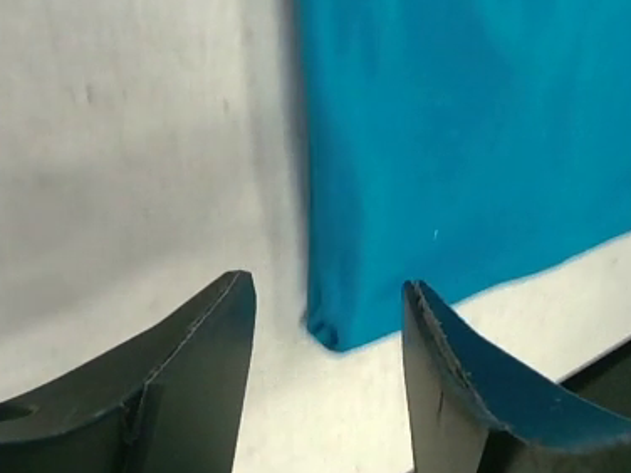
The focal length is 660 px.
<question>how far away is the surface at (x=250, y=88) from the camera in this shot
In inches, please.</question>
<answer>Approximately 7.2 in</answer>
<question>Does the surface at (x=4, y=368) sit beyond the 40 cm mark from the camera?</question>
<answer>Nope</answer>
